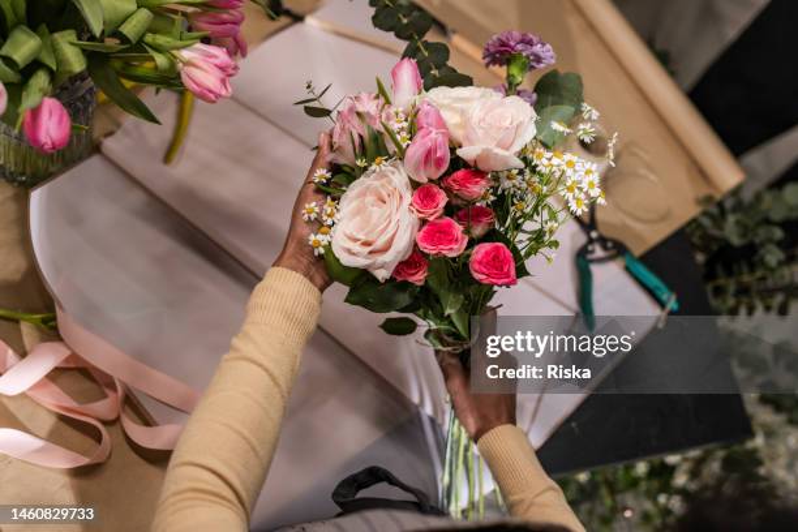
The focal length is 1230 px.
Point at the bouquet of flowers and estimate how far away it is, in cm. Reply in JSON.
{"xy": [450, 192], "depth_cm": 98.3}
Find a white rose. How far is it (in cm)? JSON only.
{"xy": [376, 222], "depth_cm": 94.6}
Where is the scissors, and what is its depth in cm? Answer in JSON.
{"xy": [608, 254], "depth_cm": 133.2}
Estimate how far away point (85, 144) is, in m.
1.283
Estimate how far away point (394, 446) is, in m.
1.199
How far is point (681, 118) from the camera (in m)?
1.374
